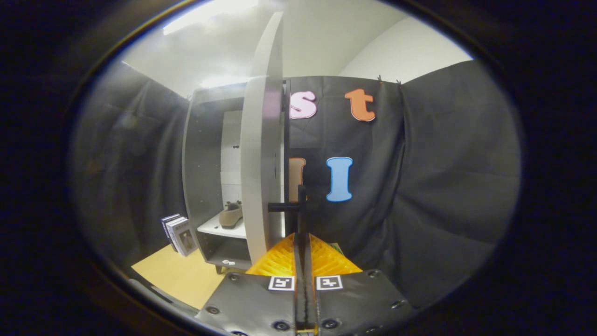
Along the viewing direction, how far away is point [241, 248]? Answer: 65.5 centimeters
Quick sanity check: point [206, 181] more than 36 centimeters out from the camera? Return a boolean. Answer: True
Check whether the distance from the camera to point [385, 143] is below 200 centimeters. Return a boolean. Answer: True
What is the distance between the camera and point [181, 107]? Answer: 86.5 centimeters
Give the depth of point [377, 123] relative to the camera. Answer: 79.3 centimeters
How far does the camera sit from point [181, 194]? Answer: 88.9 centimeters
